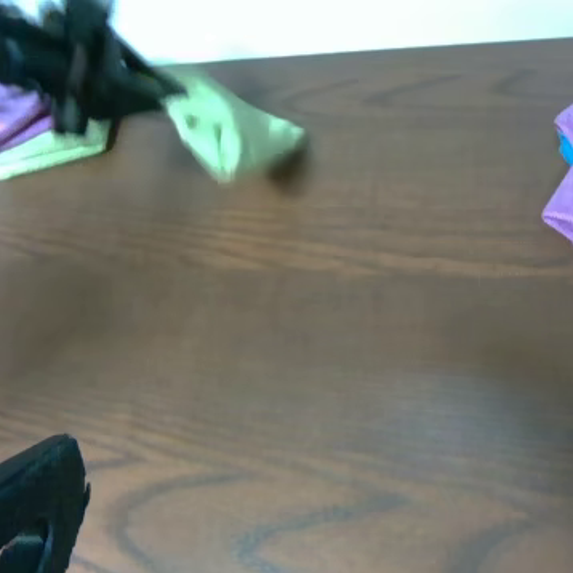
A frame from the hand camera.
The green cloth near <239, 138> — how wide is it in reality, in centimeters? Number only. 6.7
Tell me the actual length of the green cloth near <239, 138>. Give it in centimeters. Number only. 10.8
